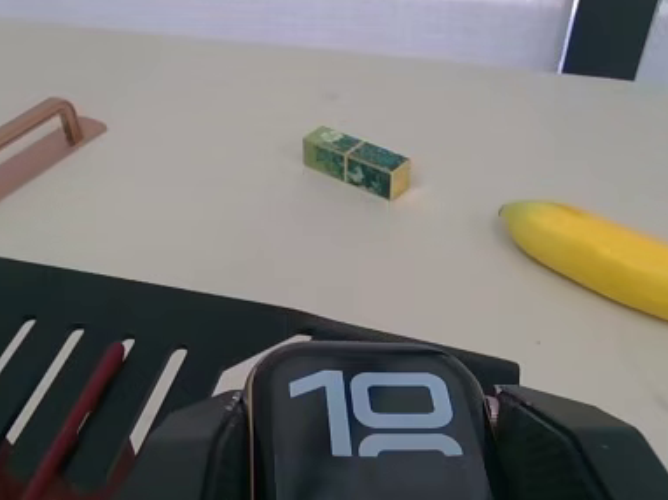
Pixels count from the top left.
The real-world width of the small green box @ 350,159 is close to 28 mm.
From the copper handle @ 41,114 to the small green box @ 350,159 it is 217 mm.
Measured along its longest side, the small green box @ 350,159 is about 75 mm.
